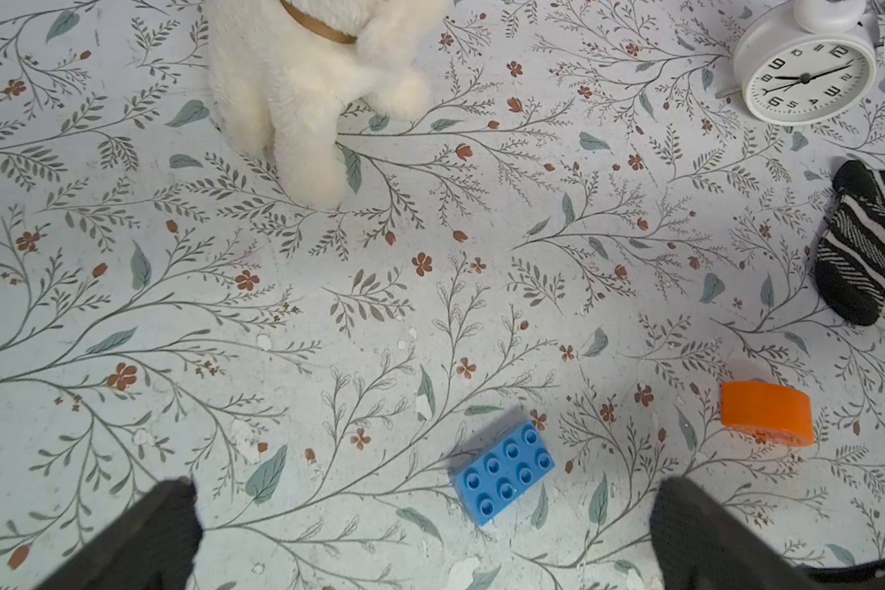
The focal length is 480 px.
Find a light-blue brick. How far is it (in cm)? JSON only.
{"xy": [504, 471], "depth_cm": 31.7}
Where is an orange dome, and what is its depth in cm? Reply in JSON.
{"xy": [765, 412], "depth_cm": 36.7}
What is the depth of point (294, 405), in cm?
31.3
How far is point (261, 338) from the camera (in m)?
0.32
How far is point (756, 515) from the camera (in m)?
0.36
